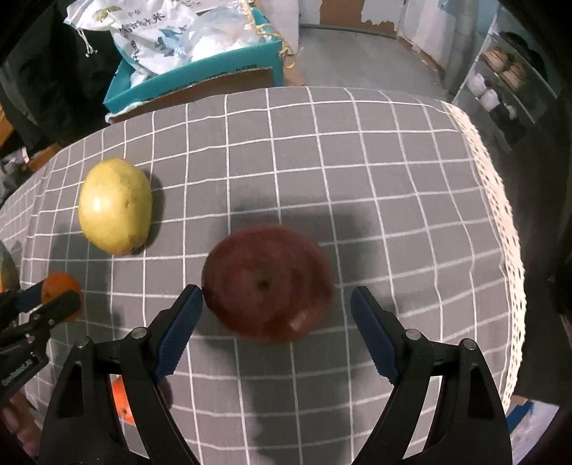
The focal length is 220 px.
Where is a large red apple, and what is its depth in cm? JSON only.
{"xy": [267, 280], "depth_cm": 9.6}
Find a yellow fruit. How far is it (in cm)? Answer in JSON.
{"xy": [116, 202], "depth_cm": 12.6}
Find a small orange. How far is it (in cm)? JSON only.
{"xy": [118, 388], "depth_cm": 9.8}
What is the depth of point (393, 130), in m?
0.171
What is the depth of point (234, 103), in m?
0.184
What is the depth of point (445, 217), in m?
0.150
